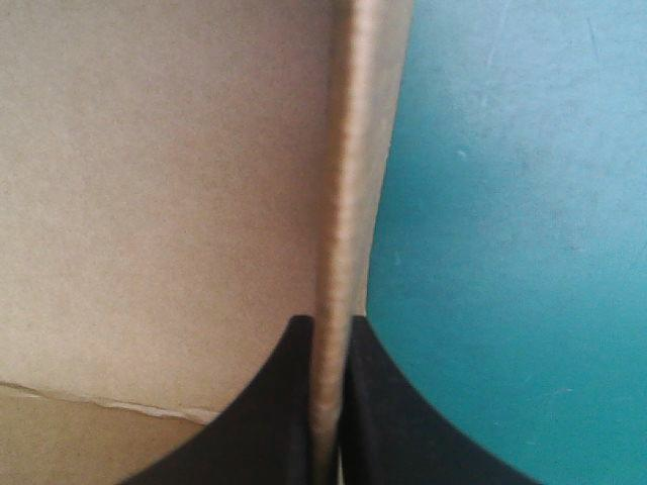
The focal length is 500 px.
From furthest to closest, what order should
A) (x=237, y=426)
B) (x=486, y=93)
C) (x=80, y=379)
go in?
1. (x=80, y=379)
2. (x=486, y=93)
3. (x=237, y=426)

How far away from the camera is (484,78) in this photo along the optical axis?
15.2cm

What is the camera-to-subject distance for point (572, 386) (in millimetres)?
183

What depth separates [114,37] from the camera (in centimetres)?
15.3

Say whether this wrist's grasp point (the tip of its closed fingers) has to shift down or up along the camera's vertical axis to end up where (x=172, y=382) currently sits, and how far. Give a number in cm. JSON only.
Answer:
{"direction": "down", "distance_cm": 3.3}

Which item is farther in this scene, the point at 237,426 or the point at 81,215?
the point at 81,215

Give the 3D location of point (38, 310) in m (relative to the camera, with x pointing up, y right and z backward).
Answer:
(-0.036, -0.110, -0.196)

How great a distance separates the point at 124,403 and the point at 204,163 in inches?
4.45

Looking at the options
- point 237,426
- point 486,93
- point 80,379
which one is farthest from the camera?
point 80,379

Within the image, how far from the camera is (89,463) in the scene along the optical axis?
19.1 cm

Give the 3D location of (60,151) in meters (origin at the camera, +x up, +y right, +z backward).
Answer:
(0.023, -0.088, -0.169)

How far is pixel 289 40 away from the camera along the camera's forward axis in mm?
147

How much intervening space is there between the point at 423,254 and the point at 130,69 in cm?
11.2

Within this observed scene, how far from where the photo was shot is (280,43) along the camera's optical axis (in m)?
0.148

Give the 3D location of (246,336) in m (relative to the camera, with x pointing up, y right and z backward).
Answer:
(-0.045, -0.029, -0.189)

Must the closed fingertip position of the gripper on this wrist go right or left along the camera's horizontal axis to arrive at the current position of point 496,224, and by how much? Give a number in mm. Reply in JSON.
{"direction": "right", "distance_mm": 57}

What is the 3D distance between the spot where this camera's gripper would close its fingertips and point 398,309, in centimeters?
6.5

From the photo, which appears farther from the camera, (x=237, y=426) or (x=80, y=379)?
(x=80, y=379)

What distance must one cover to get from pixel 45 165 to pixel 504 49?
153mm

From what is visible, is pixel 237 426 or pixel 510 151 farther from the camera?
pixel 510 151

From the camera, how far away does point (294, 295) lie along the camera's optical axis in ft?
0.591

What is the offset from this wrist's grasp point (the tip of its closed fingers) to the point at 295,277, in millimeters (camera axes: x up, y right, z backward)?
(11, -11, -55)

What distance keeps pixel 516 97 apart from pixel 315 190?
0.068 meters

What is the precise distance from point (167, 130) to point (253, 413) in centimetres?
11.1

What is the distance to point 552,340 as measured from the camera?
178 millimetres

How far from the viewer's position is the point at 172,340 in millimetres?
194

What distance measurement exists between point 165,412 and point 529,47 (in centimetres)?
19.1
